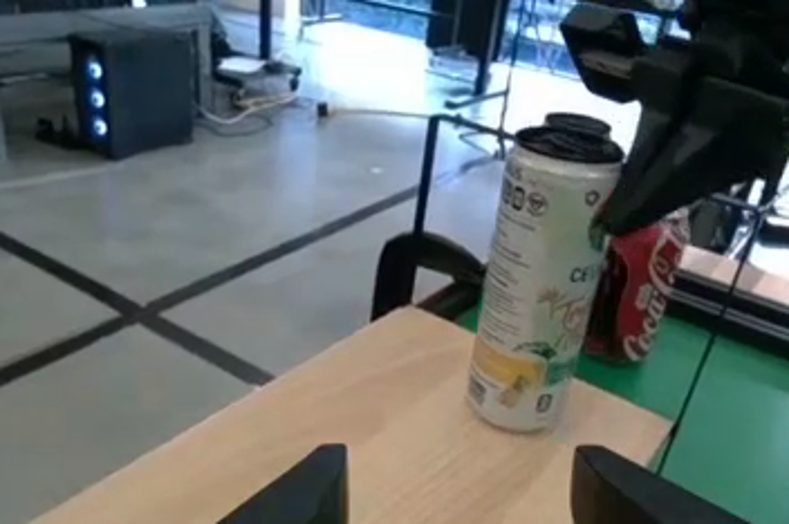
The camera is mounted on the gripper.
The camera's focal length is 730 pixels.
The real width of the white can at column 563, row 164 is roughly 0.06 m.
Of the white can at column 563, row 164 and the red Coca-Cola can at column 644, row 254, the more distant from the viewpoint is the red Coca-Cola can.
In real life, the white can at column 563, row 164 is about 0.17 m long.
The distance from the white can at column 563, row 164 to the red Coca-Cola can at column 644, row 254 is 0.22 m.
